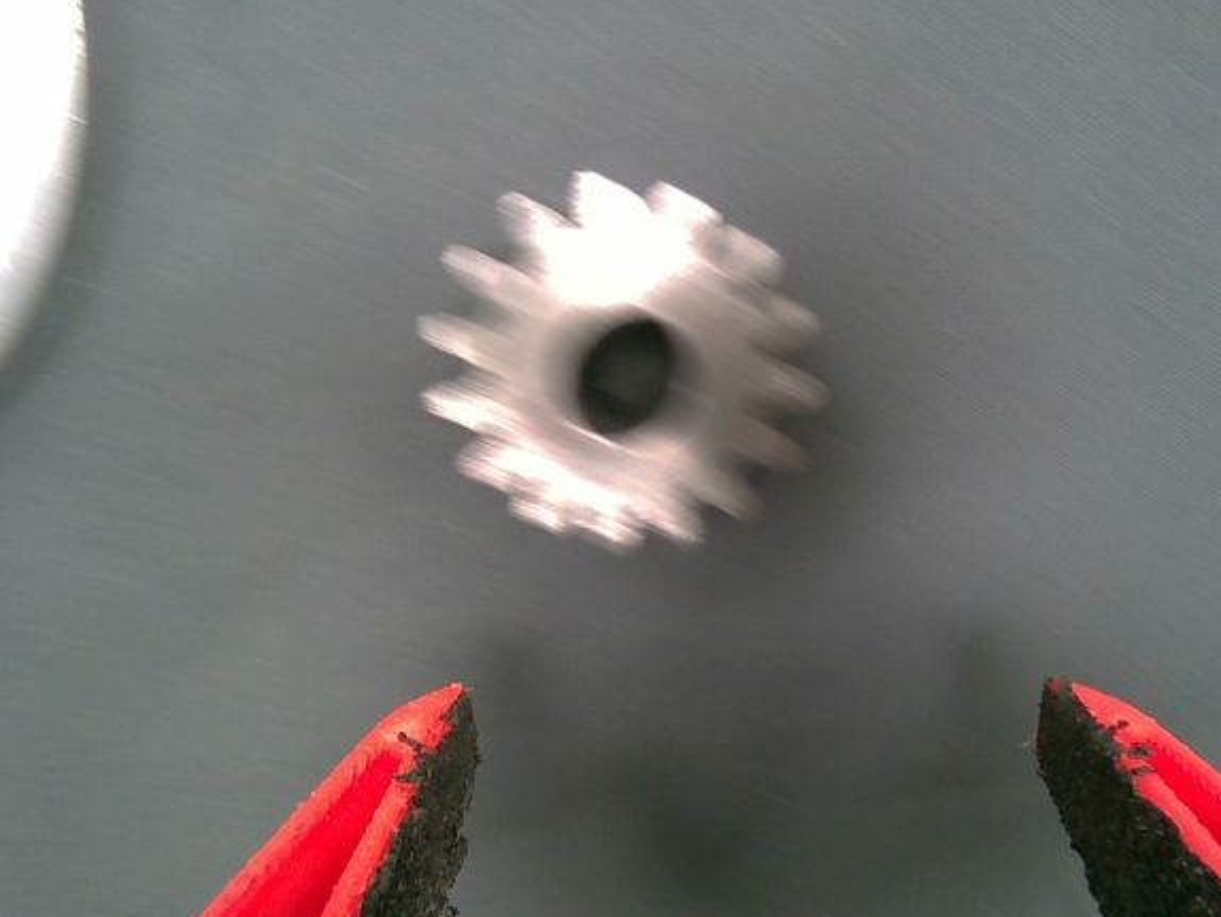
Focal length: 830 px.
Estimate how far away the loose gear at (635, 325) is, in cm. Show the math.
Actual span ≈ 5.0 cm
Edge pixels: (562, 532), (682, 195)
Apparent span = sqrt((682 - 562)^2 + (532 - 195)^2) = 358 px
Distance from the camera = focal length * actual span / apparent span = 830 * 5.0 / 358 = 11.6 cm
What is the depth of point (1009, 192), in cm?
11.3
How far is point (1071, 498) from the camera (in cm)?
12.9
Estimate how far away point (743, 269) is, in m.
0.11
